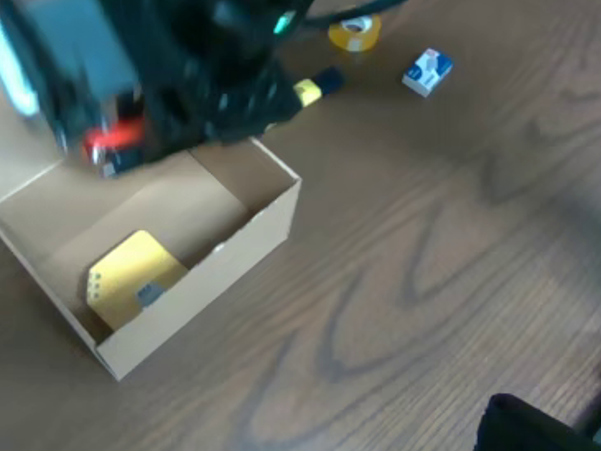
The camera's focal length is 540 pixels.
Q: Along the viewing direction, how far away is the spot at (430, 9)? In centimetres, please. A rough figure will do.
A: Close to 66 centimetres.
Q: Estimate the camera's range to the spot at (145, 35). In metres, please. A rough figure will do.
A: Approximately 0.22 metres.
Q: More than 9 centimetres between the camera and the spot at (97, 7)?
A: yes
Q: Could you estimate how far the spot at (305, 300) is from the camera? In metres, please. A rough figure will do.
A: About 0.46 metres from the camera.
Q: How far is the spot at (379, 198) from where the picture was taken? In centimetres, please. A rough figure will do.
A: 52 centimetres.
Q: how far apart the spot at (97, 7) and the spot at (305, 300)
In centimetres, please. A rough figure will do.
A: 31 centimetres or so.
